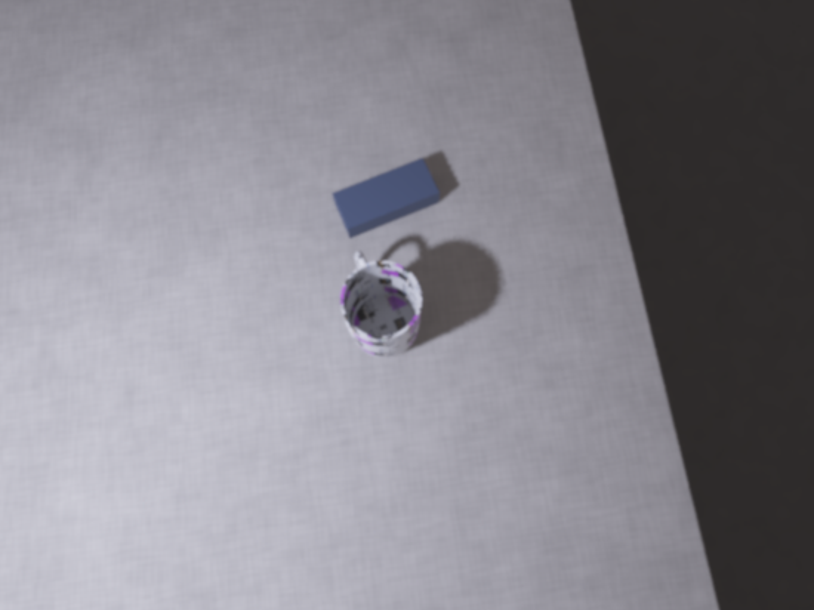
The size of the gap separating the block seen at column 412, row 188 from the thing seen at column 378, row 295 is 5.2 cm.
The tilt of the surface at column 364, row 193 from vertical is 90 deg.
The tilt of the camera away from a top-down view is 15 deg.
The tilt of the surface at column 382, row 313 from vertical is 90 deg.
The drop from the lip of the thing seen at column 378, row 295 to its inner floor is 12.2 cm.
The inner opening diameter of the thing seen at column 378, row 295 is 8.9 cm.
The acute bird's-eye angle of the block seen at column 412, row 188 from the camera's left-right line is 23 deg.
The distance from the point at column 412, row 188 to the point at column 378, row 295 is 15.1 cm.
